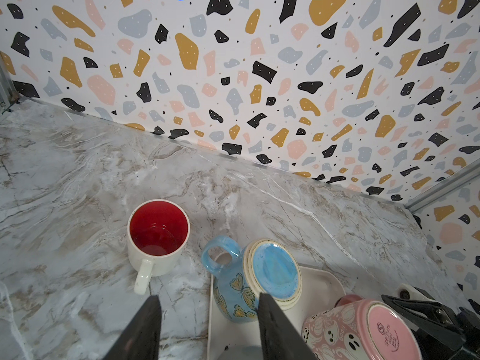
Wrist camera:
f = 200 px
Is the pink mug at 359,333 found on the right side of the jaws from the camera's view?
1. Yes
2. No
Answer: 1
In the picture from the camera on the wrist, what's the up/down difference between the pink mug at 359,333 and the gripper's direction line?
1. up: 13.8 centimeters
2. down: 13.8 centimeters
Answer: 2
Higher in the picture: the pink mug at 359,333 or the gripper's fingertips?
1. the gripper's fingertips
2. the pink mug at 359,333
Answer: 1
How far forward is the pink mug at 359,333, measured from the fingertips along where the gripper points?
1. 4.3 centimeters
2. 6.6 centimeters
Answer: 2
